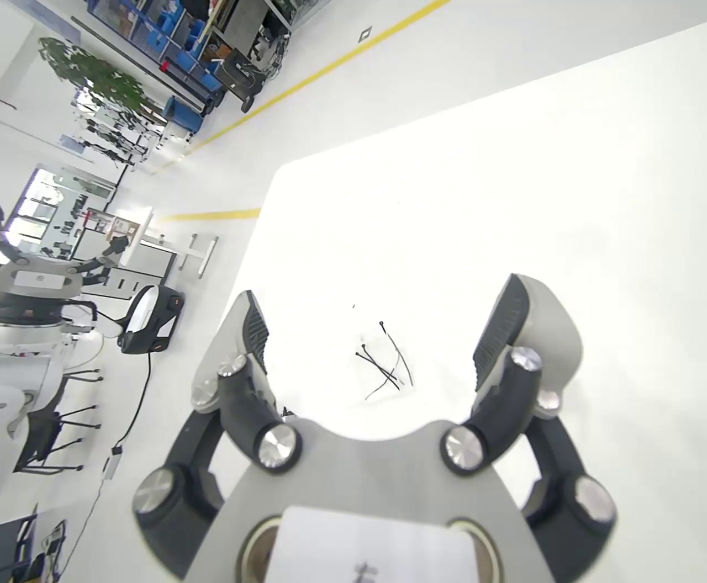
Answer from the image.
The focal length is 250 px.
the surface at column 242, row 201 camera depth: 2.61 m.
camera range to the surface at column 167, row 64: 3.66 m.
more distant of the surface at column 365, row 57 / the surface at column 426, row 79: The surface at column 365, row 57.
